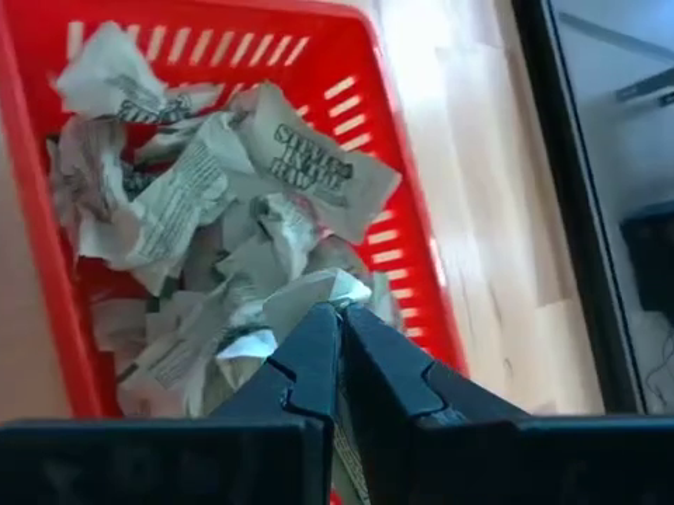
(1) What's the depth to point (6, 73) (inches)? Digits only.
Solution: 3.4
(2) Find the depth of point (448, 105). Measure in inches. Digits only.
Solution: 10.5
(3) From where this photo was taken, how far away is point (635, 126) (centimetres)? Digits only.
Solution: 257.8
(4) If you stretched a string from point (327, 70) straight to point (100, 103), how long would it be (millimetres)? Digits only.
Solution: 79
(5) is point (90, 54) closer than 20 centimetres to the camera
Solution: Yes
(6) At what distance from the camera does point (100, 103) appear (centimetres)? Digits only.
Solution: 11.5
